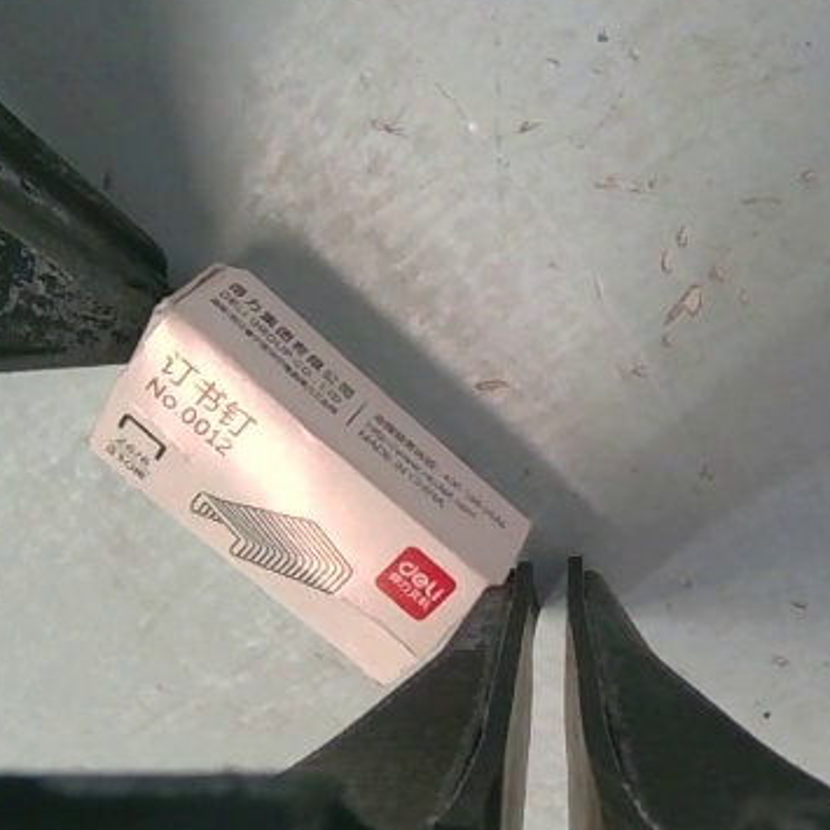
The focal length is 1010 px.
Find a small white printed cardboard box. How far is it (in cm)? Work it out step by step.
Position in the image: (246, 431)
Edges: (229, 558), (378, 390)
Apparent span = sqrt((378 - 229)^2 + (558 - 390)^2) = 225 px
Physical span: about 3.1 cm
Depth = focal length * physical span / apparent span = 1010 * 3.1 / 225 = 13.9 cm
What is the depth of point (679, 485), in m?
0.139
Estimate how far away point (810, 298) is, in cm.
12.3
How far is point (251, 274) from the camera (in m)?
0.133
